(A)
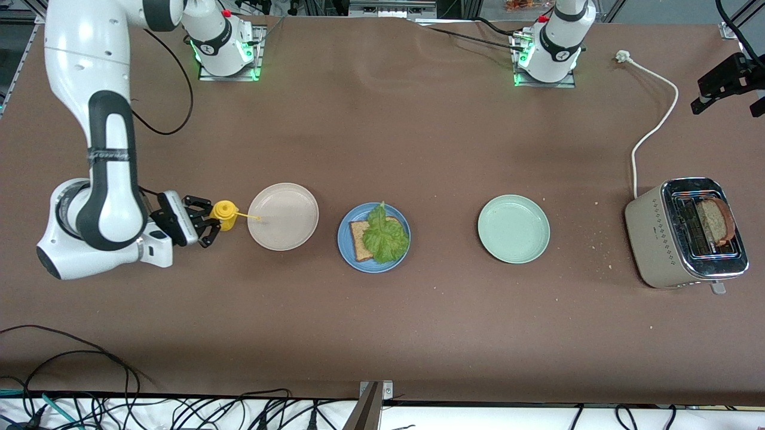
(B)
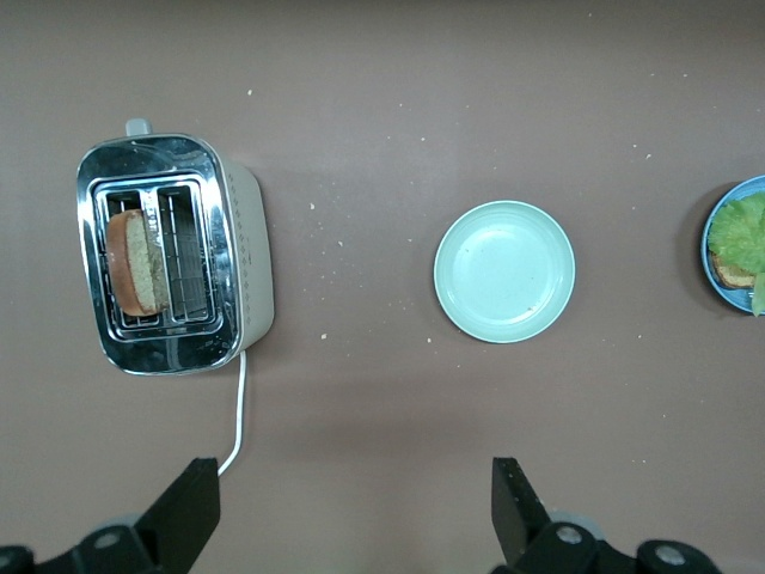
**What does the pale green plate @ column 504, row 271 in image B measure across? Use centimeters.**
19.6

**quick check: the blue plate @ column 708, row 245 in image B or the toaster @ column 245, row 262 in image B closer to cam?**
toaster

